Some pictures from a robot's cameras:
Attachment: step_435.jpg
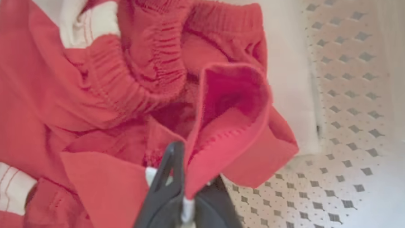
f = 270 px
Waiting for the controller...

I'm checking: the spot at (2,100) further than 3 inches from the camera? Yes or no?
Yes.

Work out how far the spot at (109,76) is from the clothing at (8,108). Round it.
About 3 inches, straight-line.

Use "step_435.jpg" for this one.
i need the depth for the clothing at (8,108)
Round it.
That's 6 inches.

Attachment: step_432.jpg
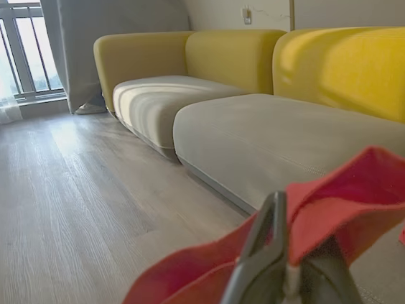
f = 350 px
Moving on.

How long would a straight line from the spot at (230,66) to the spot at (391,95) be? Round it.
I get 49 inches.

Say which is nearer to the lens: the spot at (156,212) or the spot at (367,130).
Closer: the spot at (367,130)

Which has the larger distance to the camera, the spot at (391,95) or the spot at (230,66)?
Probably the spot at (230,66).

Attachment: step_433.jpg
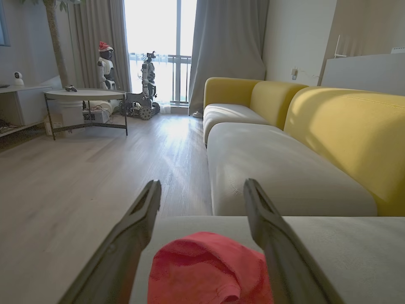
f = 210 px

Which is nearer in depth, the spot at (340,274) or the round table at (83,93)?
The spot at (340,274) sits closer.

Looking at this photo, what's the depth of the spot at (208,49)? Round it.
Its depth is about 130 inches.

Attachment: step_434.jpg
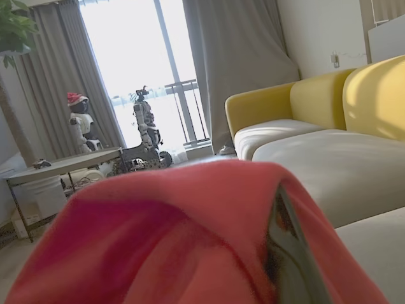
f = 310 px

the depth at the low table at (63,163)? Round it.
Depth: 99 inches.

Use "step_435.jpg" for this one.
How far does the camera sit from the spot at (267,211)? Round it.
It's about 8 inches away.

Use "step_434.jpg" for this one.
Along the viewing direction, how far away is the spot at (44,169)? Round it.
Around 97 inches.

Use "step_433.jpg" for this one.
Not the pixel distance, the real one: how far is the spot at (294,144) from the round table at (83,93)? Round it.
82 inches

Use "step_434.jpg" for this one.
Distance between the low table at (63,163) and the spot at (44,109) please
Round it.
Looks like 60 inches.

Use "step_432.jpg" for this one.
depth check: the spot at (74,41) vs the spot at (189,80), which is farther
The spot at (74,41) is the farther one.

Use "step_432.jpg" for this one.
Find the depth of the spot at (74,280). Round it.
That's 47 inches.

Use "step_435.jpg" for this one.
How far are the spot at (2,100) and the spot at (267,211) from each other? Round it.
About 8 inches apart.

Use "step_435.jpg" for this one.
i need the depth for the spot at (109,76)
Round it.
About 5 inches from the camera.

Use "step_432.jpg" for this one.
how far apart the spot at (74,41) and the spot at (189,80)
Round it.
Best guess: 54 inches.

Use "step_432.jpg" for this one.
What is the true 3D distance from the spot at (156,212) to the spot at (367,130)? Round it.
I'd say 36 inches.

